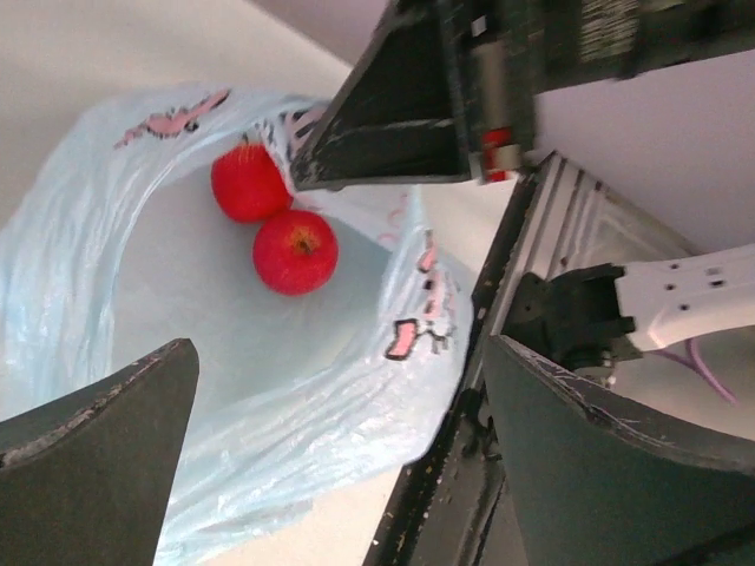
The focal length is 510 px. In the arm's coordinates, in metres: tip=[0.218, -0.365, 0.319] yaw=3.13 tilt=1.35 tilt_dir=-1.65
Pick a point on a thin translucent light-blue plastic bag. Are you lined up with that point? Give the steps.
Thin translucent light-blue plastic bag: at (273, 429)
Where the gripper would land if lowered vertically: (293, 400)
Error right in the picture ≈ -0.007 m
Error up in the picture ≈ -0.012 m
Picture right, in the arm's axes = (cos(yaw), sin(yaw)) = (cos(3.13), sin(3.13)) = (-1.000, 0.012)
Picture up, in the arm's axes = (-sin(yaw), cos(yaw)) = (-0.012, -1.000)
Move = error right × picture right + error up × picture up = -0.007 × (-1.000, 0.012) + (-0.012) × (-0.012, -1.000) = (0.007, 0.012) m
New position = tip + move = (0.218, -0.365) + (0.007, 0.012) = (0.225, -0.353) m
Distance to move = √(0.007² + 0.012²) = 0.014 m
Lined up (within 0.02 m)? 0.014 < 0.02, so yes
